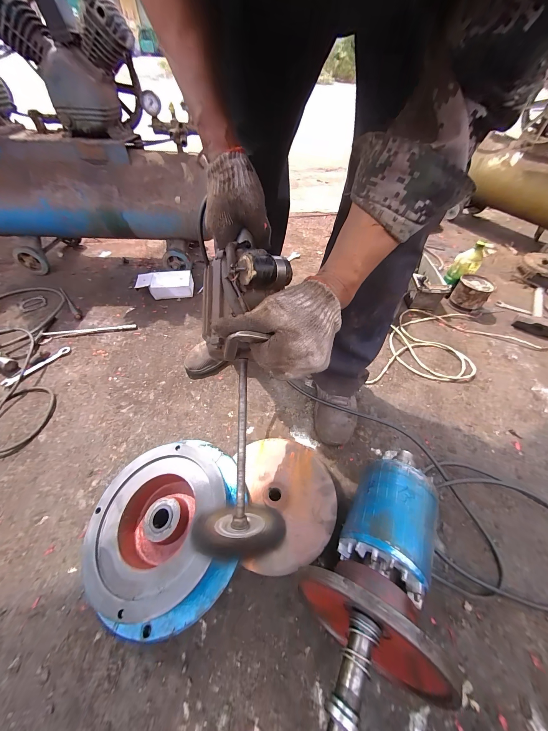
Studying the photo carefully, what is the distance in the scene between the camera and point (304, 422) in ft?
2.16

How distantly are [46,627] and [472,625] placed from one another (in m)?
0.69

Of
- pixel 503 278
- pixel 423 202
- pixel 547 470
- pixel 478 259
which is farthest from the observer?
pixel 503 278

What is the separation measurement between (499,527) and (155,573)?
0.65m

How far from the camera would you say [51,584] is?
0.44 m

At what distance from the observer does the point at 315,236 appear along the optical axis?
4.584 feet

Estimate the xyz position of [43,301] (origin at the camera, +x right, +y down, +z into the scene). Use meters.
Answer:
(-0.892, -0.249, 0.967)

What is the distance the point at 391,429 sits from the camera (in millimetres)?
634

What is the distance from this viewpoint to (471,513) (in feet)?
1.68

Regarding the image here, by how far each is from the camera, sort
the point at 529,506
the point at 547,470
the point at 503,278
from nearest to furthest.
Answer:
the point at 529,506 < the point at 547,470 < the point at 503,278

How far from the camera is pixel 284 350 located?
25.4 centimetres

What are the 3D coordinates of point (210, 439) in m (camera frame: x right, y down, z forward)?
(-0.160, 0.184, 0.623)

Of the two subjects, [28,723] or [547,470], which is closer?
[28,723]

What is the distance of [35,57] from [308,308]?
42.67 inches

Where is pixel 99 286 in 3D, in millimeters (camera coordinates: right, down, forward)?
(-723, -325, 1031)

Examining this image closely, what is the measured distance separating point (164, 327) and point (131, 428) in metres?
0.39

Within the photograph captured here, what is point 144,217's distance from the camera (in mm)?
927

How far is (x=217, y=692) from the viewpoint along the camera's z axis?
0.36 metres

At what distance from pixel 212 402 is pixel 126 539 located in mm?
334

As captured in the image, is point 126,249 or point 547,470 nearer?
point 547,470

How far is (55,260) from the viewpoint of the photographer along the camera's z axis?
3.628 ft

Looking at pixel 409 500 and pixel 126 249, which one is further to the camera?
pixel 126 249

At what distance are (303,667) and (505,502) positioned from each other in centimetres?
50.3
